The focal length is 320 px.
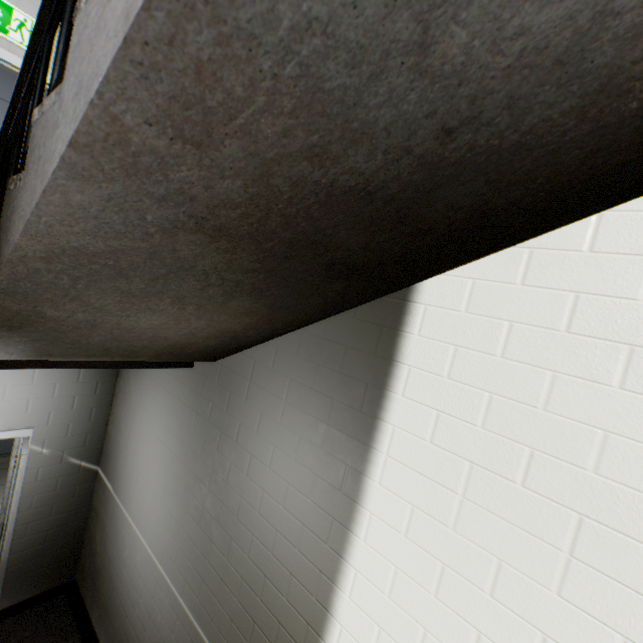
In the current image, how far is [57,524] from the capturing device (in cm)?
388

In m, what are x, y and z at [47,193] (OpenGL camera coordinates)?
(-0.61, 0.29, -0.72)

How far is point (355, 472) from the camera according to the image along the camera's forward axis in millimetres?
1840

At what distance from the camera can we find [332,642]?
182 centimetres

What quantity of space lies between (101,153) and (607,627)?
2110 millimetres

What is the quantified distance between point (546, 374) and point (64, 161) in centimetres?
170

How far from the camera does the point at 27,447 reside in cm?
328

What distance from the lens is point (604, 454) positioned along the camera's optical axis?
1205mm

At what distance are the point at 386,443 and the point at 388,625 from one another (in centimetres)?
89

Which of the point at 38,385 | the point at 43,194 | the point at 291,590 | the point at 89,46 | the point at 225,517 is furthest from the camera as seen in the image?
the point at 38,385

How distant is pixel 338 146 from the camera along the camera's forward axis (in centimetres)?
73

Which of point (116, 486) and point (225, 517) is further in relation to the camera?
point (116, 486)

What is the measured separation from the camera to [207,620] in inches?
98.1

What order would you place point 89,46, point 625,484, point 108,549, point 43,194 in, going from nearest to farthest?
point 89,46, point 43,194, point 625,484, point 108,549

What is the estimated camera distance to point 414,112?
0.68 m

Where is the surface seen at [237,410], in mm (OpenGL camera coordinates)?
(-662, -702, -2537)

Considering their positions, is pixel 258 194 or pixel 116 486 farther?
pixel 116 486

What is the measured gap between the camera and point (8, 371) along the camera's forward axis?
3.24 m

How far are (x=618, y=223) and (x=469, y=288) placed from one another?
1.90 ft

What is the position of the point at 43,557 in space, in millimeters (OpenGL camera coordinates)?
(-3321, -2817, -3844)

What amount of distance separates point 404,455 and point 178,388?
91.6 inches

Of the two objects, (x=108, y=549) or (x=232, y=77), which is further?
(x=108, y=549)

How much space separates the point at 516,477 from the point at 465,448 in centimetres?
22
